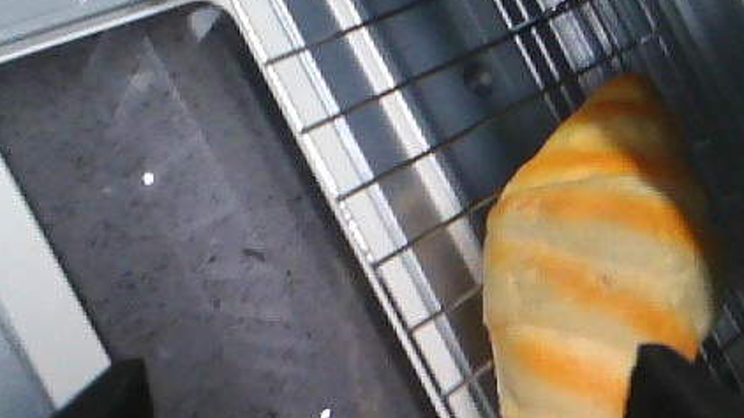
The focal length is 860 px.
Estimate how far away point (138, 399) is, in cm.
10.2
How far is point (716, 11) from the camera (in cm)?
37.3
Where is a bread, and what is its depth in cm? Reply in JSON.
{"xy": [598, 253], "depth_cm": 24.6}
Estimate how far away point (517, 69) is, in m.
0.363
